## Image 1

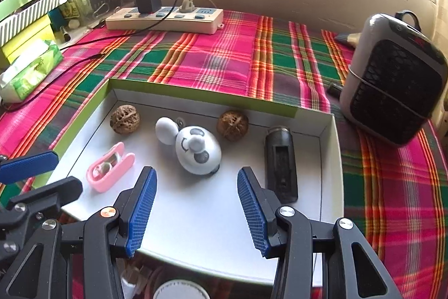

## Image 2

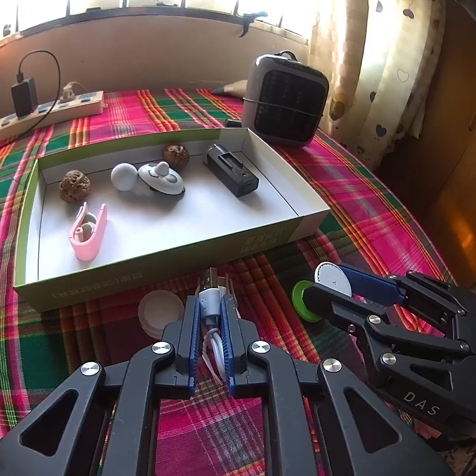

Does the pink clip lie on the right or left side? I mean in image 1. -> left
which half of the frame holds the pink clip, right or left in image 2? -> left
